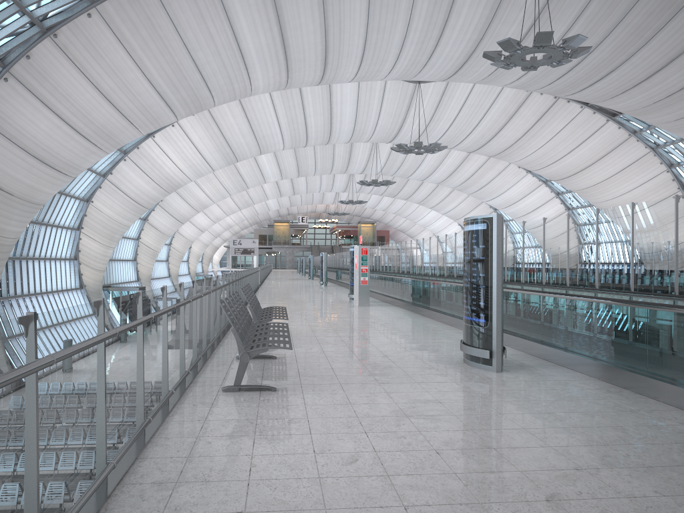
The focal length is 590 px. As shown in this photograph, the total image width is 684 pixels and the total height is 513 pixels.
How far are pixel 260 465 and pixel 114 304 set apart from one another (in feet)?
4.51

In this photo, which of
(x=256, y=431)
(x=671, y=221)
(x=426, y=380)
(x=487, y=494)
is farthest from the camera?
(x=671, y=221)

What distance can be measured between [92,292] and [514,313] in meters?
43.6

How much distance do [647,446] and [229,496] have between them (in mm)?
2932

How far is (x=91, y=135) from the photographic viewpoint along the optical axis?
28247mm

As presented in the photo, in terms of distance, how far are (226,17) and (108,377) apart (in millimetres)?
24509

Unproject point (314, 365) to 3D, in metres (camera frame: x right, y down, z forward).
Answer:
(-0.35, 1.36, 7.40)

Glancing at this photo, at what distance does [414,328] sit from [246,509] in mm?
8916

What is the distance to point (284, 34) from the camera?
26.9 metres

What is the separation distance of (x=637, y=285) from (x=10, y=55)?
24.1m

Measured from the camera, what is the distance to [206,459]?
384 cm

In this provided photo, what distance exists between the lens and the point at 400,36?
93.2 ft

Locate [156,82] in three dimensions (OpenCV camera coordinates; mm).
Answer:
(-8496, -7976, 27152)

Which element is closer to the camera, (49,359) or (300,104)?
(49,359)

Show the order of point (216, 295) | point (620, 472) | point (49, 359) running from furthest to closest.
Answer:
point (216, 295), point (620, 472), point (49, 359)

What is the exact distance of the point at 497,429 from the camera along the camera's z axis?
4.58m

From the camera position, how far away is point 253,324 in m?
8.11

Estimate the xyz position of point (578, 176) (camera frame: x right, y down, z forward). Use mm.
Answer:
(20125, -6860, 50486)

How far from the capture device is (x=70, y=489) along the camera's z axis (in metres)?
2.95

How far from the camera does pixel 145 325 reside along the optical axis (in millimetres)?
4637

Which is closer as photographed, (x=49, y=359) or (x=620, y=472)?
(x=49, y=359)

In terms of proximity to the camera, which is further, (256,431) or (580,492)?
(256,431)

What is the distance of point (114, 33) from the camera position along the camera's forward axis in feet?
79.0
